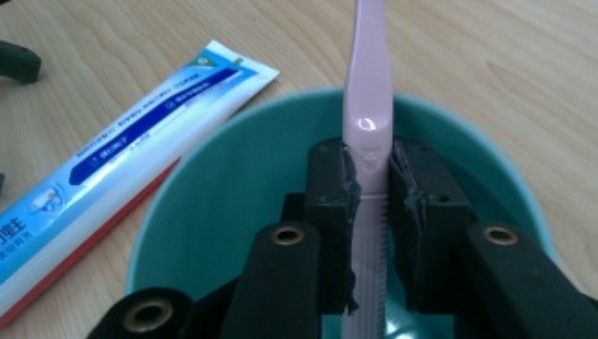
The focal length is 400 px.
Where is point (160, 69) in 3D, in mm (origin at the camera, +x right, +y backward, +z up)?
(-93, -276, 68)

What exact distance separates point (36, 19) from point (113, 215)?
0.23 metres

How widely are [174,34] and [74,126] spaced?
0.303 feet

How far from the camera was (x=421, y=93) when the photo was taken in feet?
0.74

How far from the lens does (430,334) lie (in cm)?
15.8

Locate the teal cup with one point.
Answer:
[458,136]

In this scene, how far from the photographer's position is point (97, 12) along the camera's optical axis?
328mm

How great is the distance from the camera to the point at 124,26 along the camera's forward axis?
31.1 centimetres

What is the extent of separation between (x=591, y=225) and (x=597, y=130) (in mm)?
55

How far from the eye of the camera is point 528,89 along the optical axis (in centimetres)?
21.3

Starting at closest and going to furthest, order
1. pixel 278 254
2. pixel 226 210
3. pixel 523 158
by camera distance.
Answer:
pixel 278 254 < pixel 226 210 < pixel 523 158

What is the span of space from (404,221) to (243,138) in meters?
0.05

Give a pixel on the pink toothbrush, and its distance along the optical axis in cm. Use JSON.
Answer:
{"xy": [369, 65], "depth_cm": 10.5}

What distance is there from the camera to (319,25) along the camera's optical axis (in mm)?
272

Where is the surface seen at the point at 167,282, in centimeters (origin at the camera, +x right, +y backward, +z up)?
(-3.2, -10.4, -2.8)

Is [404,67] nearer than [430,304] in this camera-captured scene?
No

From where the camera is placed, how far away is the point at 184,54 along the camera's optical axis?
280 millimetres

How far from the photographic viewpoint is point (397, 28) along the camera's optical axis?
25.7 centimetres

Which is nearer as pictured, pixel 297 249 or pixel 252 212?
pixel 297 249
